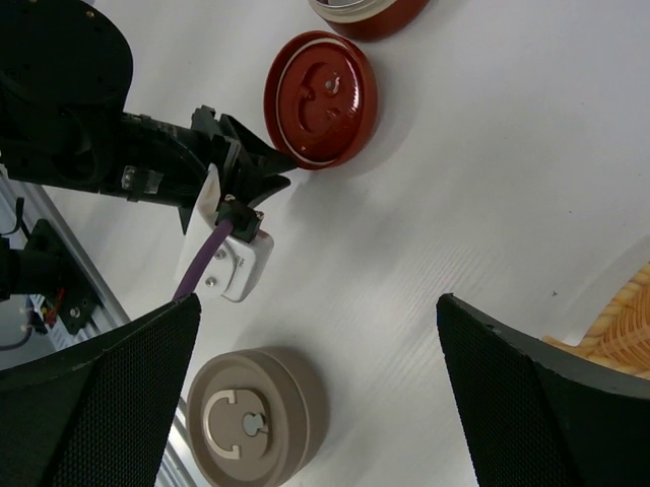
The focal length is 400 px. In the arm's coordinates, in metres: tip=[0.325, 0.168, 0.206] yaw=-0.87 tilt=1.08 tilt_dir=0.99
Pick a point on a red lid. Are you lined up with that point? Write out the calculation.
Red lid: pixel (321, 85)
Going straight down, the gripper lands at: (431, 301)
Error right in the picture ≈ -0.083 m
Error up in the picture ≈ 0.189 m
Picture right, in the arm's axes = (cos(yaw), sin(yaw)) = (cos(-0.87), sin(-0.87)) = (0.645, -0.764)
Picture up, in the arm's axes = (-sin(yaw), cos(yaw)) = (0.764, 0.645)
Move = error right · picture right + error up · picture up = -0.083 · (0.645, -0.764) + 0.189 · (0.764, 0.645) = (0.091, 0.185) m
Goal = tip + move = (0.325, 0.168) + (0.091, 0.185) = (0.416, 0.353) m
Length of the move = √(0.091² + 0.185²) = 0.206 m
Lined up (within 0.02 m)? 0.206 ≥ 0.02, so no
